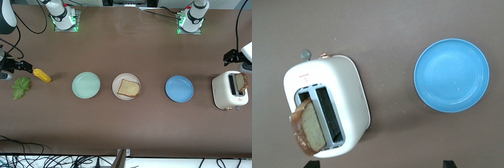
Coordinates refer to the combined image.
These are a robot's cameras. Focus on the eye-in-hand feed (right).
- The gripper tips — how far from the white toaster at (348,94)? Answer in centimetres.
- 32.5 centimetres
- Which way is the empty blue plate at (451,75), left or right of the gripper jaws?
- Right
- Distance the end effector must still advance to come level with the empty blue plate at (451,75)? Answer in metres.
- 0.412 metres
